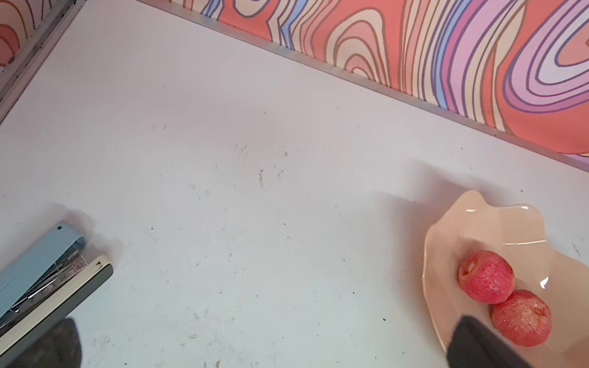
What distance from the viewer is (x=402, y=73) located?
24.64 inches

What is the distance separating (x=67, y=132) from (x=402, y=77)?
0.516m

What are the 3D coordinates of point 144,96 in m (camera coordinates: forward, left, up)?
(0.464, 0.199, 0.109)

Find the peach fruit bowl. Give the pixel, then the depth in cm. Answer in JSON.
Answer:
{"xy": [475, 218], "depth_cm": 51.6}

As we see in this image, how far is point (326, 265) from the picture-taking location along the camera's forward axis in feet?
1.529

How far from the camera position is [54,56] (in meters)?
0.439

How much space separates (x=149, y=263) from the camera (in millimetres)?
396

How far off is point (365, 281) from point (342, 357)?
8.4 cm

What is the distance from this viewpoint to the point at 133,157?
0.430m

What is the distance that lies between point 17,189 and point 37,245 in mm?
83

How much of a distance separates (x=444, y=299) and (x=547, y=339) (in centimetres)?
13.6

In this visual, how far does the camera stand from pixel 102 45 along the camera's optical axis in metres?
0.470

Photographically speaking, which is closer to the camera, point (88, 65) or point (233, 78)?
point (88, 65)

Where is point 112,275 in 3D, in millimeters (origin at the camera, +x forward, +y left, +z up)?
(379, 188, -86)

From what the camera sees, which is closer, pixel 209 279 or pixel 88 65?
pixel 209 279

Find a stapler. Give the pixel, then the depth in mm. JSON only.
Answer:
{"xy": [9, 317], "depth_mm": 310}

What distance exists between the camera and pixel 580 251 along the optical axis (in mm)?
623

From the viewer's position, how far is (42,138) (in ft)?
1.309

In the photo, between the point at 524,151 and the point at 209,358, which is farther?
the point at 524,151
